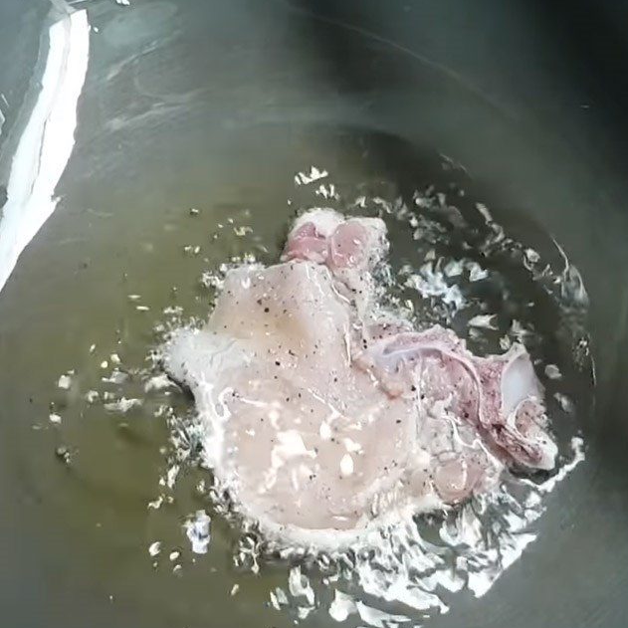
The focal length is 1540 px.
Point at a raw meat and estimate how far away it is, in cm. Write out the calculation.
Pixel: (347, 395)
Edges: (183, 329), (550, 467)
Span in pixels = sqrt((550 - 183)^2 + (467 - 329)^2) = 392 px
Actual span ≈ 15.0 cm
Distance from the camera = focal length * actual span / span in pixels = 1540 * 15.0 / 392 = 58.9 cm
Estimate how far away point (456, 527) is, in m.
0.58
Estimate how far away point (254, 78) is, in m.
0.68
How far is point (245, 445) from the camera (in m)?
0.58
